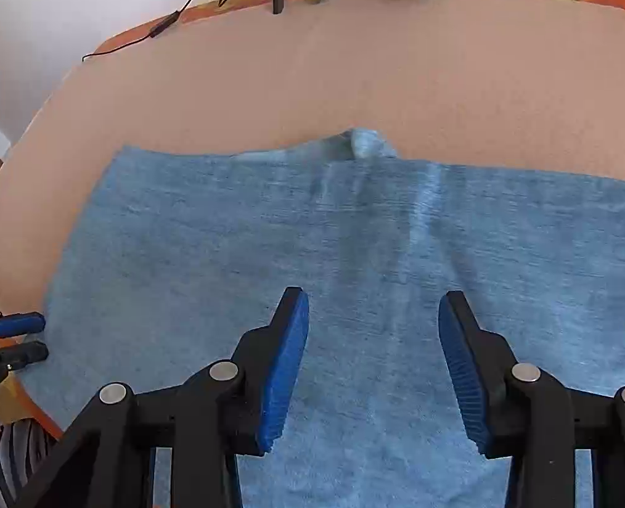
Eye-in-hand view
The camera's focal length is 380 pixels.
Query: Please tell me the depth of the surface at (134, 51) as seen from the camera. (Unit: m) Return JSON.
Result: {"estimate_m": 0.543}
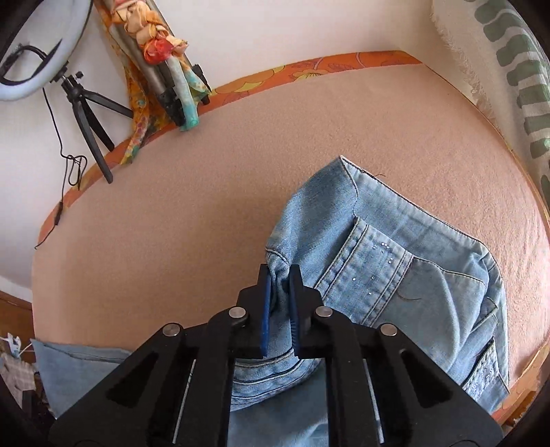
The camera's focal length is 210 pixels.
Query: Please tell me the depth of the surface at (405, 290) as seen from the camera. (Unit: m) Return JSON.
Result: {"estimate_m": 0.131}
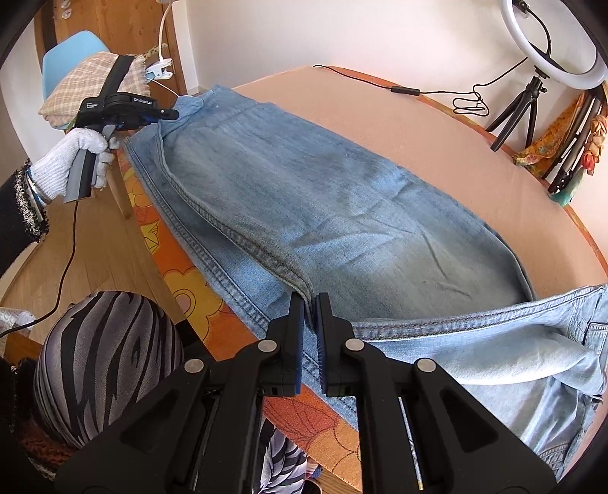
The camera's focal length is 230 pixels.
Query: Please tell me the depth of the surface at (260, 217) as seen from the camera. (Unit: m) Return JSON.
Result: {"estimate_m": 0.199}
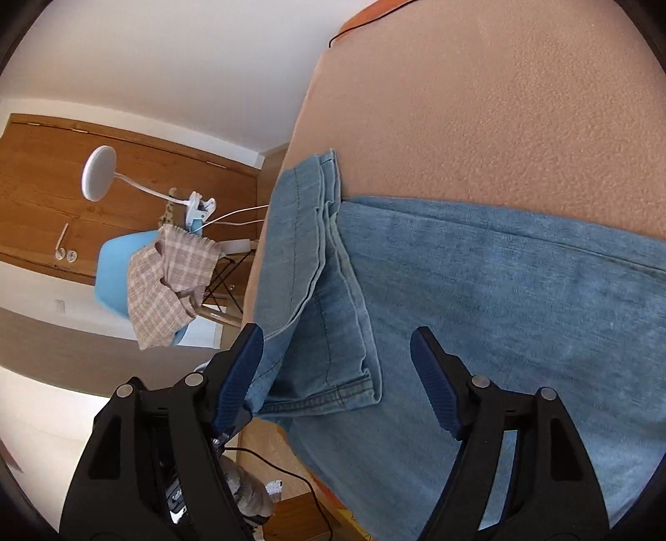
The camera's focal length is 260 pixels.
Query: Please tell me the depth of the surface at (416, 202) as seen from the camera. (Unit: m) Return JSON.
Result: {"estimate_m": 0.152}
